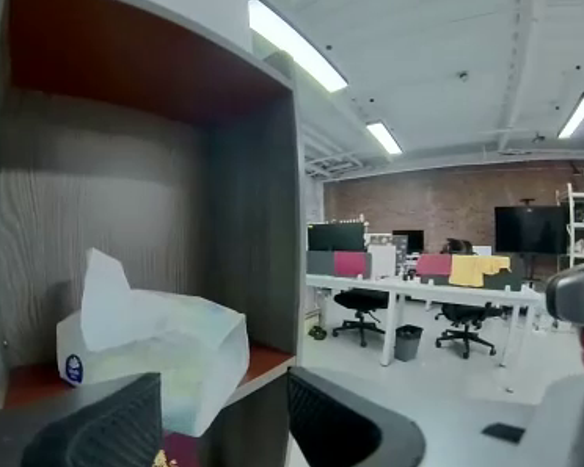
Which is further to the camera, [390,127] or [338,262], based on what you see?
[390,127]

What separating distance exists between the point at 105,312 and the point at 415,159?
520.5cm

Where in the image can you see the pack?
(154, 342)

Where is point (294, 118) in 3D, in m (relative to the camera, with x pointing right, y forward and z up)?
(0.006, 0.225, 0.112)

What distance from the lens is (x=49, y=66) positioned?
10.3 centimetres

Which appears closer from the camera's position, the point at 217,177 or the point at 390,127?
the point at 217,177

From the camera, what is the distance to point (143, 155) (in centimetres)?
21.2

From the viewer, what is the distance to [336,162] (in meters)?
4.753

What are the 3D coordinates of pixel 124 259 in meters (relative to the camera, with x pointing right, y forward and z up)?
(-0.163, 0.193, -0.025)

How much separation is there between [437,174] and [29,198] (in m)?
5.189

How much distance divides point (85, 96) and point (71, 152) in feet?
0.203

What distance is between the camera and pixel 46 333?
0.405ft

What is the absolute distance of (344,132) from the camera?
3.601 meters

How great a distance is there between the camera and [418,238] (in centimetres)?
440.0

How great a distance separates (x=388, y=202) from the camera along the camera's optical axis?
4.671 m

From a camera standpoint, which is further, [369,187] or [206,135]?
[369,187]

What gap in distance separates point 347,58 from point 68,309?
107.41 inches

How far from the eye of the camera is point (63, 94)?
0.458ft
